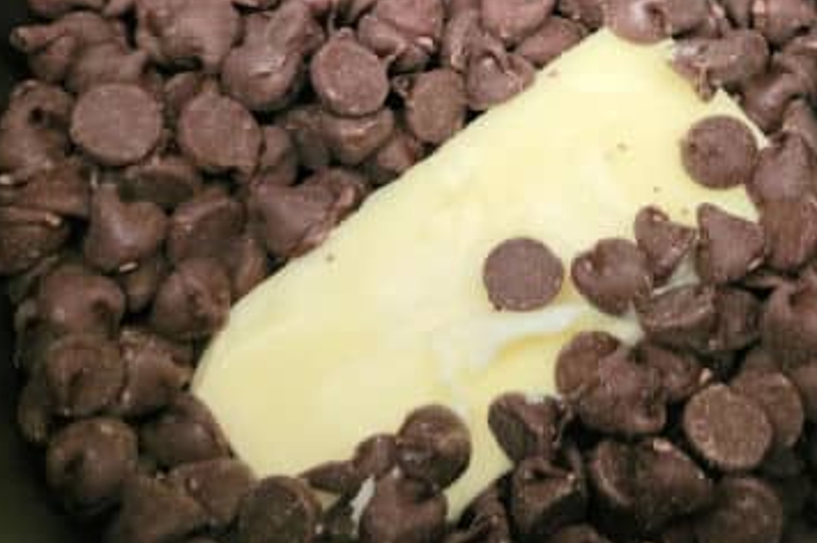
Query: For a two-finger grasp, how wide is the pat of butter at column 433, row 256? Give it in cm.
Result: 3.1
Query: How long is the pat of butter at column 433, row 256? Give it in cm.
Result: 6.9
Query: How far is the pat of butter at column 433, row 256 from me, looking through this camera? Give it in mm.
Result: 228
